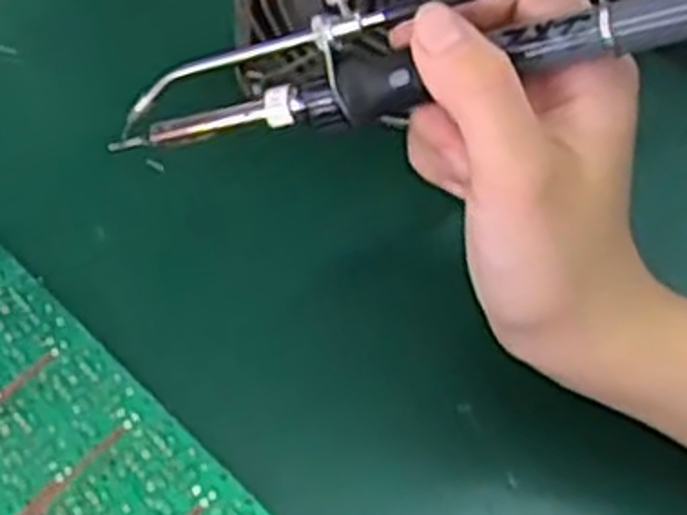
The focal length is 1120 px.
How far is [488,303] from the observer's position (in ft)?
1.039

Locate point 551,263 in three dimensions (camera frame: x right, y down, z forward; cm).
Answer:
(5.5, 0.2, 29.9)

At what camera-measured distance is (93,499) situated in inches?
12.70

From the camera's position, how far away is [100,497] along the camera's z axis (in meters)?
0.323

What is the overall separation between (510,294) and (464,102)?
54 millimetres

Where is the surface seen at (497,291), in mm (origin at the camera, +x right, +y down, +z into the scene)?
(42, 9, 312)

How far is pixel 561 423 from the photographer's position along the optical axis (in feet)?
1.162

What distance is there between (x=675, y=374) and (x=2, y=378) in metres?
0.200

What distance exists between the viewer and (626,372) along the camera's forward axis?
0.322 m

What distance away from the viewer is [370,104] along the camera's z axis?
1.038ft

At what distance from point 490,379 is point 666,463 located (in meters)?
0.058

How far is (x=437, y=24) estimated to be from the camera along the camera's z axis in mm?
302

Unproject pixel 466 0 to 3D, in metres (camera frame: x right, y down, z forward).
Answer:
(0.033, -0.070, 0.309)

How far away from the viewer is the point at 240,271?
1.289ft

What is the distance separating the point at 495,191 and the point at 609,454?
0.103 meters

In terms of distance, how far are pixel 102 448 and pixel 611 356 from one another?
0.496 ft

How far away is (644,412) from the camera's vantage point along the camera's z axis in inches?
13.00
